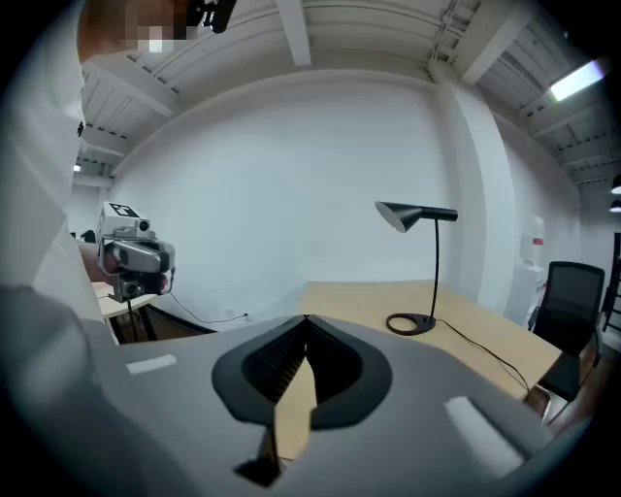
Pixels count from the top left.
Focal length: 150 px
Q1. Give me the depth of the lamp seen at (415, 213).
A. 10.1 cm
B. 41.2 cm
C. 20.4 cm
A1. B.

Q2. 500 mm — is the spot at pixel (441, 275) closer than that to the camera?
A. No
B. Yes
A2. A.

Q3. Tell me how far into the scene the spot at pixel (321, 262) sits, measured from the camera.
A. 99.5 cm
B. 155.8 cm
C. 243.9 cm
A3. A.

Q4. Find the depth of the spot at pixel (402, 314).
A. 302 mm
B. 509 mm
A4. B.

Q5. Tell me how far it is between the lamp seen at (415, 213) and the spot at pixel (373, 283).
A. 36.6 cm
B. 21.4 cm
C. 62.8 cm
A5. C.

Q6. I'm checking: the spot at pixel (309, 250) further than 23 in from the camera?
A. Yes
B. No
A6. A.

